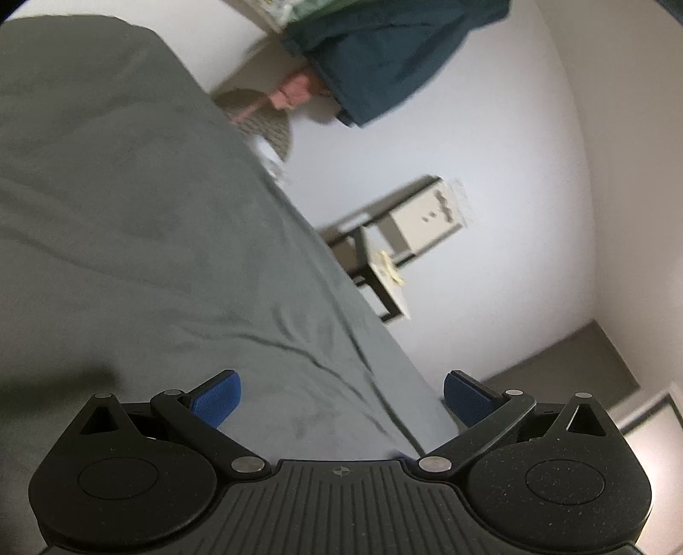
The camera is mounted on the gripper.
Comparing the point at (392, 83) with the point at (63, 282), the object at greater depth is the point at (392, 83).
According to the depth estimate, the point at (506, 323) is 2.241 m from the camera.
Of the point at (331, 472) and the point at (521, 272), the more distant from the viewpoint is the point at (521, 272).
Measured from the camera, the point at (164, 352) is 0.145 m away.
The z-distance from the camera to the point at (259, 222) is 0.325 m.
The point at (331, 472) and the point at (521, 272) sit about 2.337 m from each other.
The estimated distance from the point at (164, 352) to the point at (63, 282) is 0.064 m.
